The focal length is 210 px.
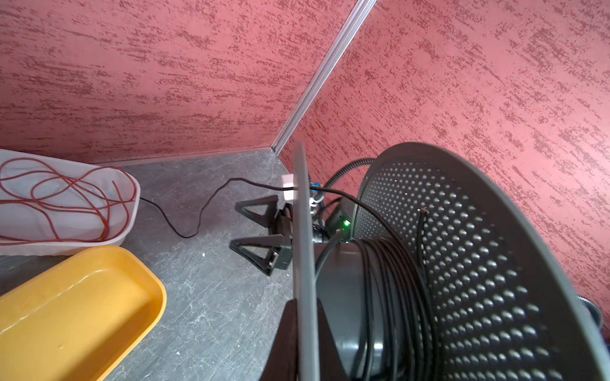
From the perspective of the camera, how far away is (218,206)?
618 mm

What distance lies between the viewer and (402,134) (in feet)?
2.21

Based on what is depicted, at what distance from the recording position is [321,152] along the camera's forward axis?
859 millimetres

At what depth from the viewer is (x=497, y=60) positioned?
0.52 meters

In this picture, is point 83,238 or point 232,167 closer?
point 83,238

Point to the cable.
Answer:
[389,280]

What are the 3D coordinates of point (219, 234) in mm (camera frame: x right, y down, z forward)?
(-220, 113, 569)

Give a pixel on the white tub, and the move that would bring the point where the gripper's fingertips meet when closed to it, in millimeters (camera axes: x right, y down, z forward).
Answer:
(66, 245), offset (-378, 34, 248)

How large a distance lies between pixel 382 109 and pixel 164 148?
669 millimetres

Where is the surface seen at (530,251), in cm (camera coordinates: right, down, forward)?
(6.5, 1.7, 6.1)

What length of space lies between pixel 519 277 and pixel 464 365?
0.147ft

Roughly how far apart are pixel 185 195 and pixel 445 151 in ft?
2.02

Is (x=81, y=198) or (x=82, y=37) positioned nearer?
(x=82, y=37)

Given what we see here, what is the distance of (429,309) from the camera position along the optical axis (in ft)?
0.33

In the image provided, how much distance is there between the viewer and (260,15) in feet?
1.59

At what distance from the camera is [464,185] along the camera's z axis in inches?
3.35

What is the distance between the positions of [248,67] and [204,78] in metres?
0.12

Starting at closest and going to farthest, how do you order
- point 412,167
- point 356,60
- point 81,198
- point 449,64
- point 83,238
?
1. point 412,167
2. point 83,238
3. point 81,198
4. point 449,64
5. point 356,60

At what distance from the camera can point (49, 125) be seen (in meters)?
0.40
